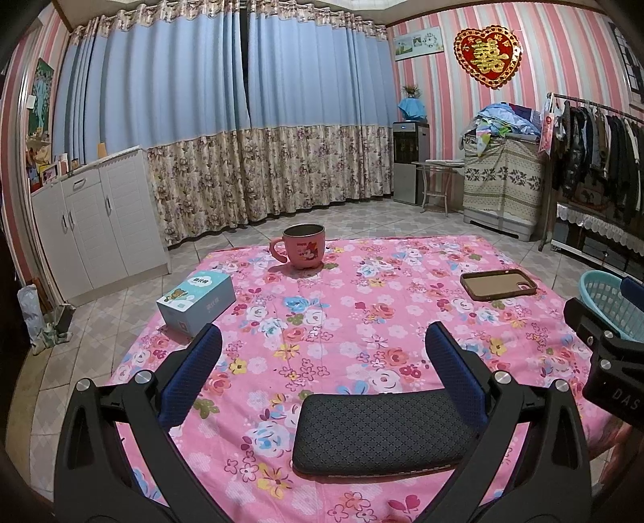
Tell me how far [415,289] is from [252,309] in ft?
0.849

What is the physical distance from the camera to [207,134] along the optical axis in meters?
1.883

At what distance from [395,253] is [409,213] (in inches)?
86.16

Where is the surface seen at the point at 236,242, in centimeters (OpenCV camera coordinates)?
(-72.0, -11.7, 202.8)

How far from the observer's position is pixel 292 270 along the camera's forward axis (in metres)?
0.470

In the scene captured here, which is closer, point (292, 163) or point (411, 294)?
point (411, 294)

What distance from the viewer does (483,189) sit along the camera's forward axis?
186.0cm

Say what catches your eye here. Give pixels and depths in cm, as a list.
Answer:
- blue box (196, 303): 30.3 cm
- phone case (498, 285): 35.3 cm
- flowered tabletop (342, 322): 32.1 cm
- pink mug (303, 252): 44.5 cm

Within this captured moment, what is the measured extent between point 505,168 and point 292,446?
233.0 centimetres

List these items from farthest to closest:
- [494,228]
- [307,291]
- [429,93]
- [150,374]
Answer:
[429,93] → [494,228] → [307,291] → [150,374]

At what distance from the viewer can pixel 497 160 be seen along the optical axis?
1639mm

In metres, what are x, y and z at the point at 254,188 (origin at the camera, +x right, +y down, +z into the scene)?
(-0.650, -0.658, 2.288)

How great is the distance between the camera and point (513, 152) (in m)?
1.478

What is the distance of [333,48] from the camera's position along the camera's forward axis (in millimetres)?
2132

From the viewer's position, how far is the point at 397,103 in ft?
9.118

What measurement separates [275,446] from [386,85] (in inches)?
139.45

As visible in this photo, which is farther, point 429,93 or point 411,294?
point 429,93

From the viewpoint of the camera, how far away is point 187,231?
2.098 m
